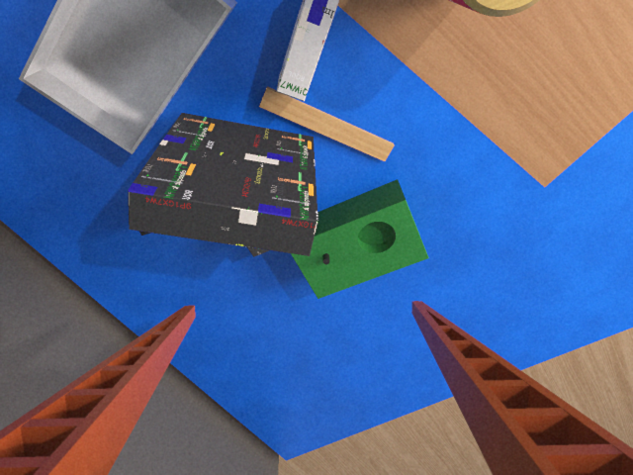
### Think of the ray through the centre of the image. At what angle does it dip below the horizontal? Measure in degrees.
57

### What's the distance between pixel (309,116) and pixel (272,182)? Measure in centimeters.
11

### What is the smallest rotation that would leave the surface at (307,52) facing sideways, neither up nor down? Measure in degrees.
90

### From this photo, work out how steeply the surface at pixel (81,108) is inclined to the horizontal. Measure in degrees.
90

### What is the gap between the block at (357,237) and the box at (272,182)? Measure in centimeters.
5

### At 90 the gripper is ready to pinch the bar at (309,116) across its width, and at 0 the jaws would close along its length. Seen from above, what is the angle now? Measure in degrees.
26

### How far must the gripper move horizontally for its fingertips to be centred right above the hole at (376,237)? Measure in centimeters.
14

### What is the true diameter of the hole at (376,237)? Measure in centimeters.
4

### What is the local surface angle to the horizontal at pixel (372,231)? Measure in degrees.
0

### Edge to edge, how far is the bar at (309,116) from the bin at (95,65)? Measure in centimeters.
6

